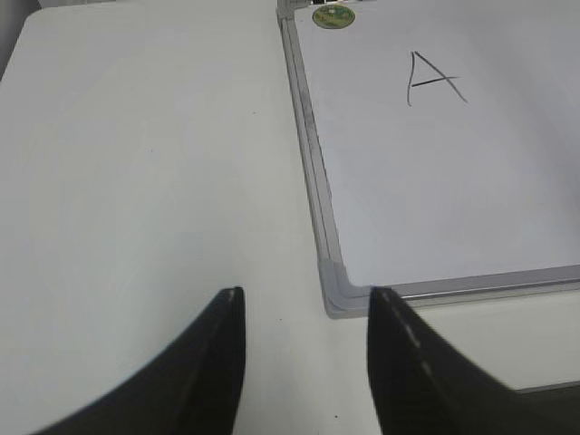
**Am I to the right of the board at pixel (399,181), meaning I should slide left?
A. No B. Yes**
A. No

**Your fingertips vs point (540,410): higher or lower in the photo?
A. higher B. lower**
A. higher

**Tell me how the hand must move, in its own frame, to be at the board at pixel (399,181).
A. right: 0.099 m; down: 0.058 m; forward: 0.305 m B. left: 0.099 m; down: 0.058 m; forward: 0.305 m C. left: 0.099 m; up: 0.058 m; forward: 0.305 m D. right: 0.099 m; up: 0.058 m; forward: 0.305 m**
A. right: 0.099 m; down: 0.058 m; forward: 0.305 m

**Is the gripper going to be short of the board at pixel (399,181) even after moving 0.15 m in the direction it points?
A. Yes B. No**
A. Yes

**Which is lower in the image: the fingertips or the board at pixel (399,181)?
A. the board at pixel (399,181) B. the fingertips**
B. the fingertips

